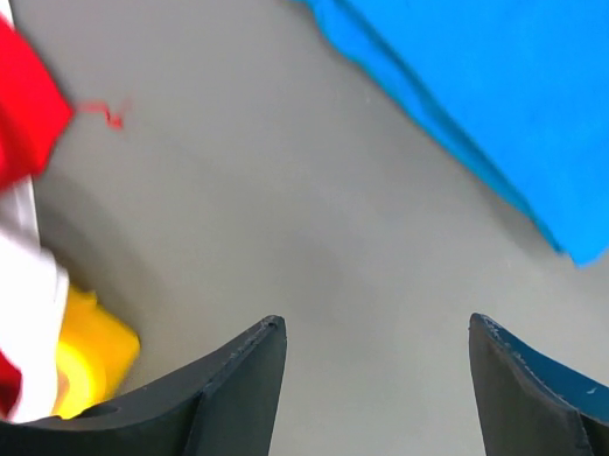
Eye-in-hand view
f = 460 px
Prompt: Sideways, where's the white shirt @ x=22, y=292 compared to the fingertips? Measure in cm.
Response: 17.5 cm to the left, approximately.

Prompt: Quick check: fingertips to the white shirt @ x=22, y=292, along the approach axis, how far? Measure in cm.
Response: Estimated 5.1 cm.

